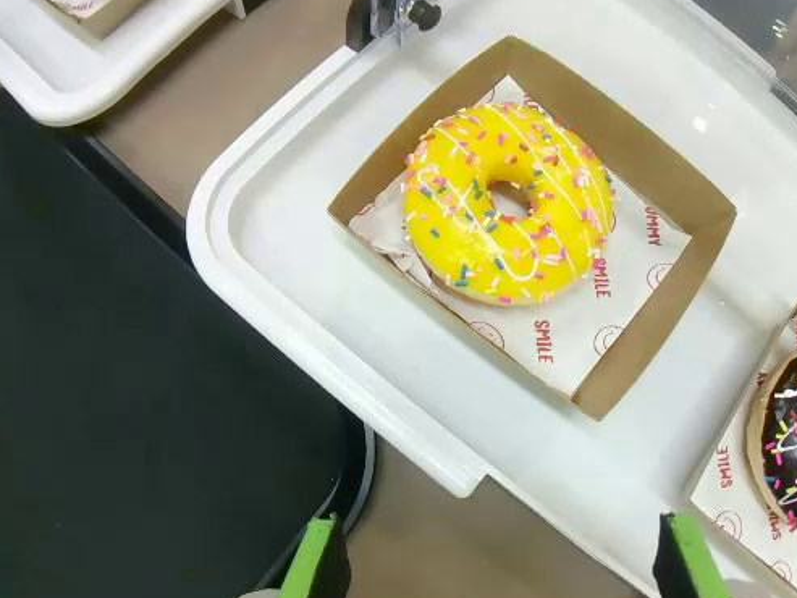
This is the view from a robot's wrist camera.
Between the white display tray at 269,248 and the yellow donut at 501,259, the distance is 10.5 cm.
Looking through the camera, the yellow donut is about 23.3 cm away.
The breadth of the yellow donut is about 8.9 cm.
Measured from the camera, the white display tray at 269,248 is 24.7 cm away.
